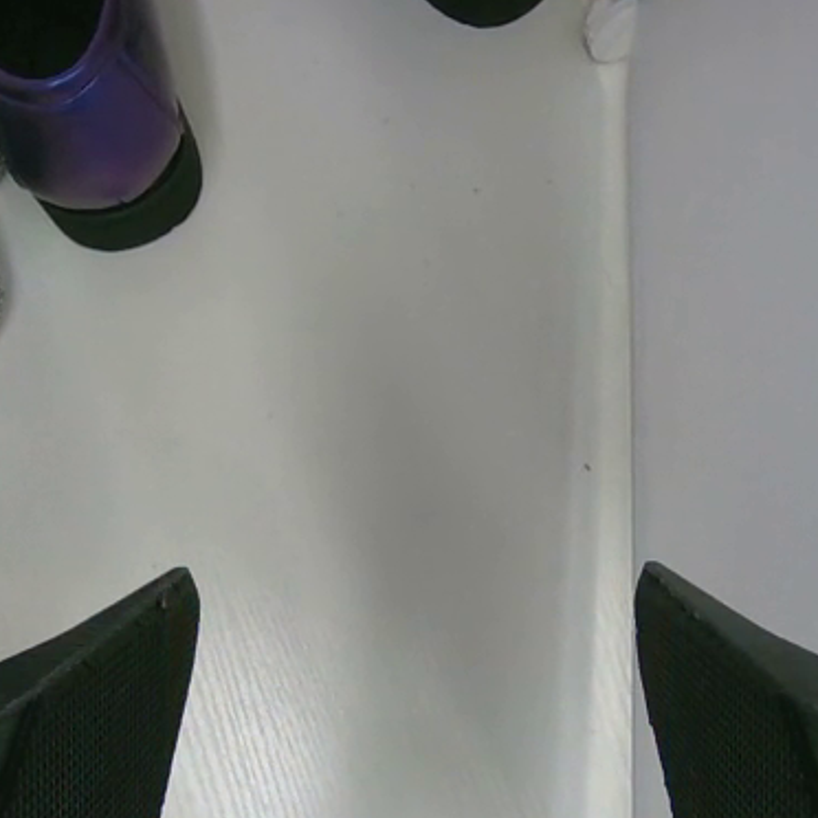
Looking at a transparency of this image from the side where it reads correctly, is the purple shoe near (x=51, y=34) to the left or right?
A) right B) left
B)
I want to add a text label beside the purple shoe near (x=51, y=34) on its side facing the gripper. Should it go to the right or left of the purple shoe near (x=51, y=34)?
A) right B) left
A)
